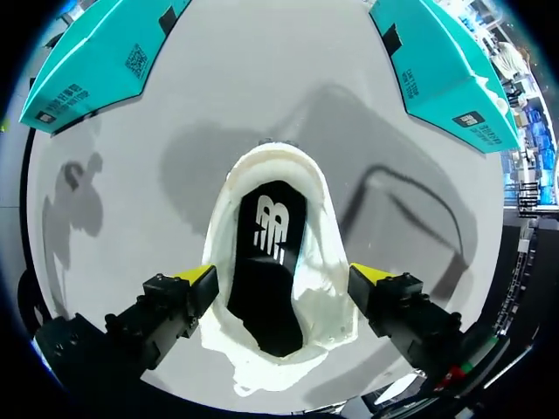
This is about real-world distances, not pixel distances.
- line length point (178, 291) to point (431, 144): 35.9 cm.
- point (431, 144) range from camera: 22.6 cm.
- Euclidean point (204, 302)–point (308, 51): 30.6 cm.
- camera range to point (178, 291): 6.3 cm.
